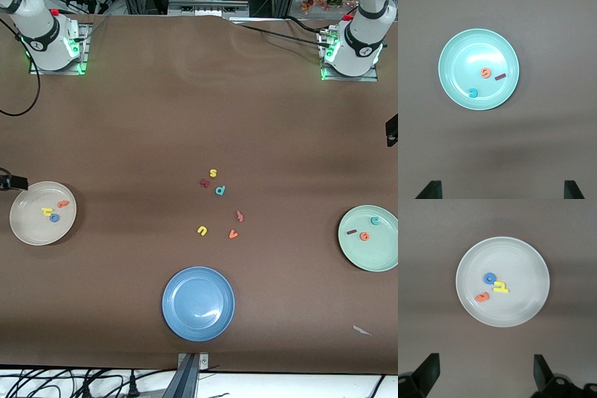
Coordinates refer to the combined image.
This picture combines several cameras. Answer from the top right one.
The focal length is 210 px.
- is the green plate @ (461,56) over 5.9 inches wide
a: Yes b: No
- a
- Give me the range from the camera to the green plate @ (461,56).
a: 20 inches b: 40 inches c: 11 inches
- a
